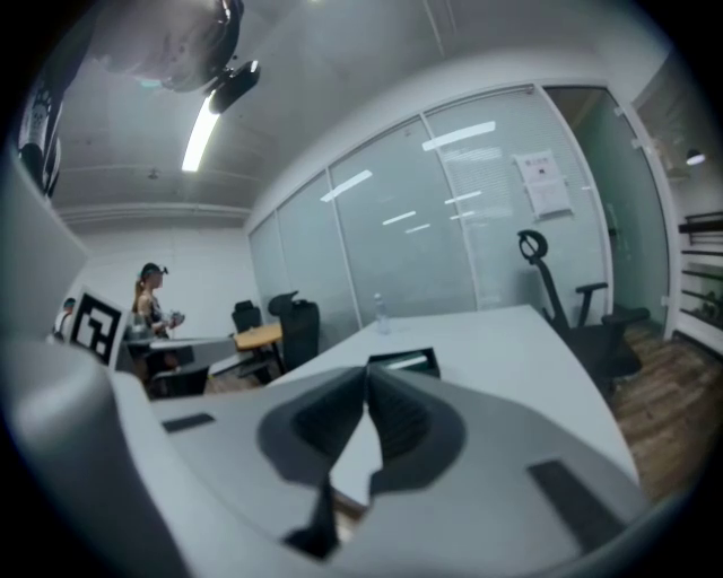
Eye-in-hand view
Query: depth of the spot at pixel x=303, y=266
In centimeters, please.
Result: The spot at pixel x=303, y=266 sits about 207.1 cm away.
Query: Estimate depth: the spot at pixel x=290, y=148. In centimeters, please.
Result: The camera is 194.5 cm from the spot at pixel x=290, y=148.
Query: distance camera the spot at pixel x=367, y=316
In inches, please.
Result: Close to 65.4 in.
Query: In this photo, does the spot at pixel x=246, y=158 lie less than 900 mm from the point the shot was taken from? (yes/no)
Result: no
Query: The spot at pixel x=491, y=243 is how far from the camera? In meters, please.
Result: That's 1.015 m.
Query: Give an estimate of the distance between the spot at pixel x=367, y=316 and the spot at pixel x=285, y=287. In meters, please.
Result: Just about 1.437 m.
